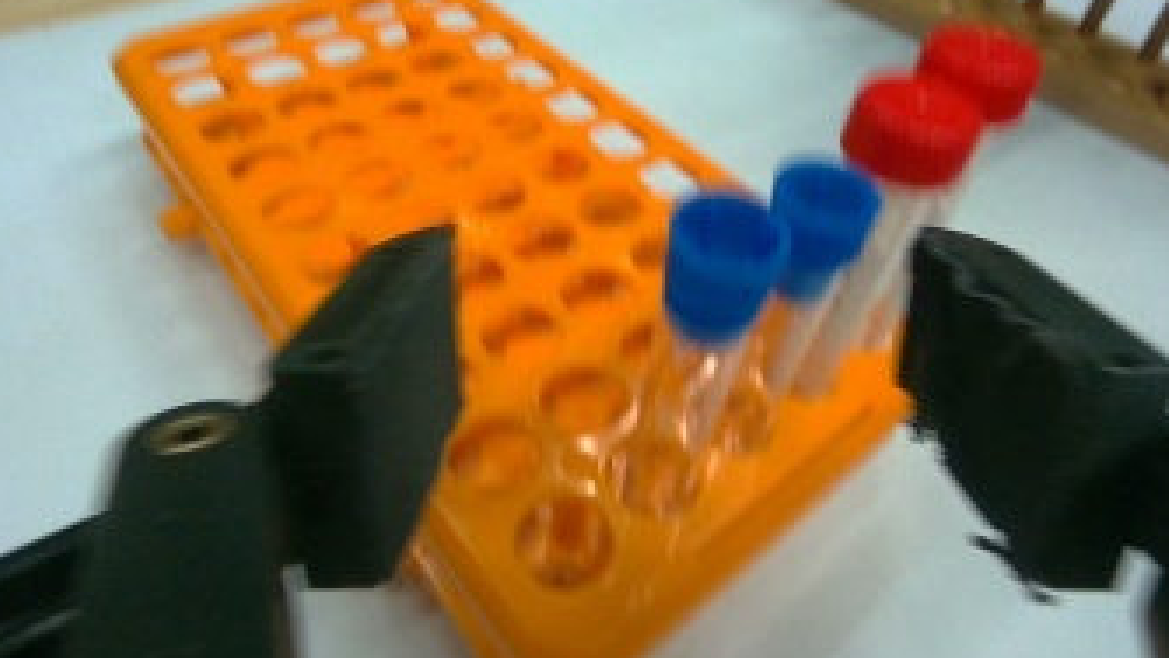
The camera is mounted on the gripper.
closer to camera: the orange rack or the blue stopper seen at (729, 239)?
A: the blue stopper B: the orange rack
A
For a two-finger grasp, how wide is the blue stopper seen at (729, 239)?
15 mm
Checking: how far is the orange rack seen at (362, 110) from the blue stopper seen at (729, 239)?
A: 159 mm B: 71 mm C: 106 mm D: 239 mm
A
